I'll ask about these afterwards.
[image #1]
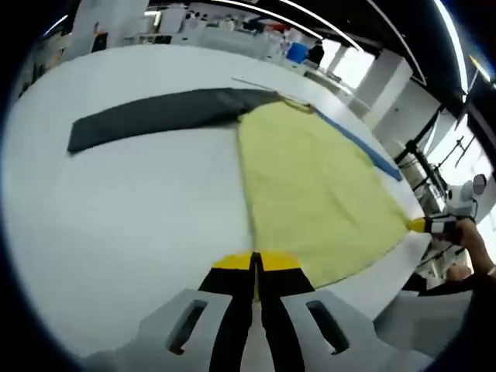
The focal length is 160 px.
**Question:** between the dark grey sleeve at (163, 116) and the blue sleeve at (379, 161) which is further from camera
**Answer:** The blue sleeve.

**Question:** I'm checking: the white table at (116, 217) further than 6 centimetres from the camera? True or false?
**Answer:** True.

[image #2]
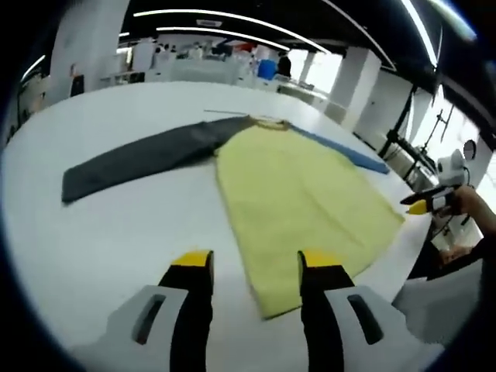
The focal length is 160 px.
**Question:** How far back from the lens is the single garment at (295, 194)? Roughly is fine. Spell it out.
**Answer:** Twenty-four centimetres.

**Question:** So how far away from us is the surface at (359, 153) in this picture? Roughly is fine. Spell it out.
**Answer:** Fifty-one centimetres.

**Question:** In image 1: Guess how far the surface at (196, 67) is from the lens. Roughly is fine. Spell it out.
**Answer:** Forty-one centimetres.

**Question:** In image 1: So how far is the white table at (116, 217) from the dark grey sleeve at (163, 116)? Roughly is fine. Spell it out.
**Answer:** Sixteen centimetres.

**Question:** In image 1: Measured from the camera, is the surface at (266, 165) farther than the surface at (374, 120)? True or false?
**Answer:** False.

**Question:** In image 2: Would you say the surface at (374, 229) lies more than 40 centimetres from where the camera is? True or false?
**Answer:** False.

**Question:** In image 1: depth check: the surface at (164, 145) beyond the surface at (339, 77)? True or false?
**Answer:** False.

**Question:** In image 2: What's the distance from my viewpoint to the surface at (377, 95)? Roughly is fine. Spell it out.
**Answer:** Three hundred twenty centimetres.

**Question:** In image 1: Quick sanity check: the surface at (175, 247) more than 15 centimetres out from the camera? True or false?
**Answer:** False.

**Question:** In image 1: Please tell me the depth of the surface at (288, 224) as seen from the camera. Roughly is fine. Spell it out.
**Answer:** Sixteen centimetres.

